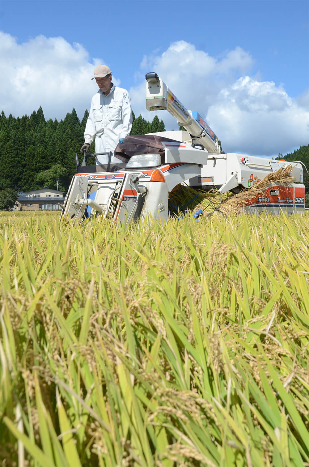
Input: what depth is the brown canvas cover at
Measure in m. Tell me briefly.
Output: Roughly 4.3m from the viewpoint.
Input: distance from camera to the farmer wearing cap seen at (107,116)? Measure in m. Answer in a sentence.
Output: It's roughly 4.5m from the lens.
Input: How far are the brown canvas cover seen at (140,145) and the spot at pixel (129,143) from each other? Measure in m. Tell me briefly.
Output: About 0.1m.
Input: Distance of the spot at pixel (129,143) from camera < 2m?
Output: no
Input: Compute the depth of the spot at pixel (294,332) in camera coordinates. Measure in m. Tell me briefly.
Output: Estimated at 2.0m.
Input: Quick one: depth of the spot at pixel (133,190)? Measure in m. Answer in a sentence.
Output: The depth is 3.8m.
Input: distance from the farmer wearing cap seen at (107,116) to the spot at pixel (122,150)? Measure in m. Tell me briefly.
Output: Roughly 0.4m.
